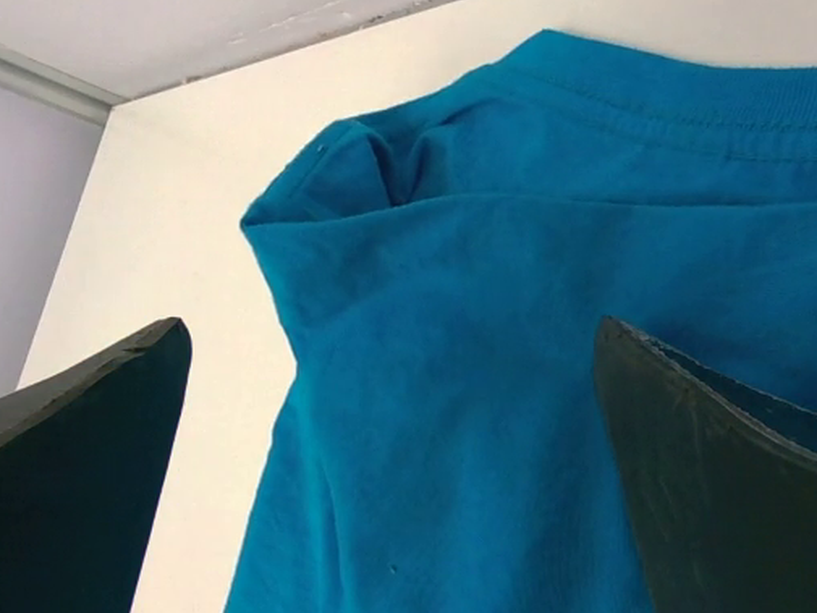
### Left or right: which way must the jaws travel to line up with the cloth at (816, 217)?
right

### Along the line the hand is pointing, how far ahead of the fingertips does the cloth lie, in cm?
0.9 cm

